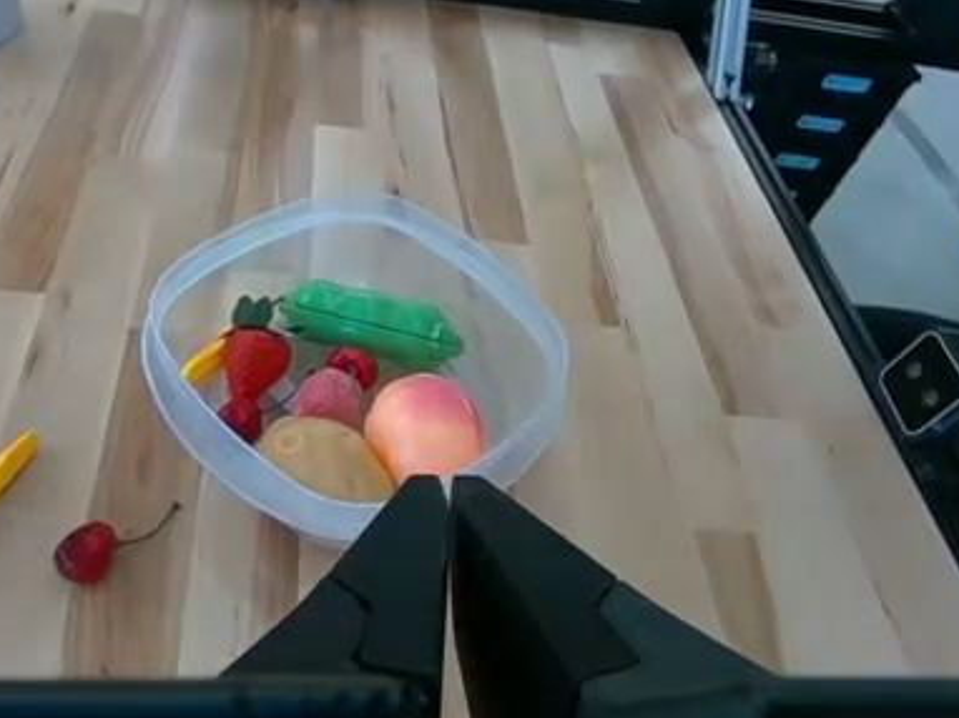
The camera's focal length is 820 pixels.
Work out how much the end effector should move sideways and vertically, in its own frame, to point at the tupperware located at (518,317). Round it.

right: 6 cm, then down: 6 cm

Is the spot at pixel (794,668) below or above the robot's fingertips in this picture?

below

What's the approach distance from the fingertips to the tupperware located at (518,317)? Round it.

31 cm

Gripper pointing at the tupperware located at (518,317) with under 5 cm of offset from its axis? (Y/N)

N

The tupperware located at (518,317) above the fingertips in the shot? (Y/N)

Y

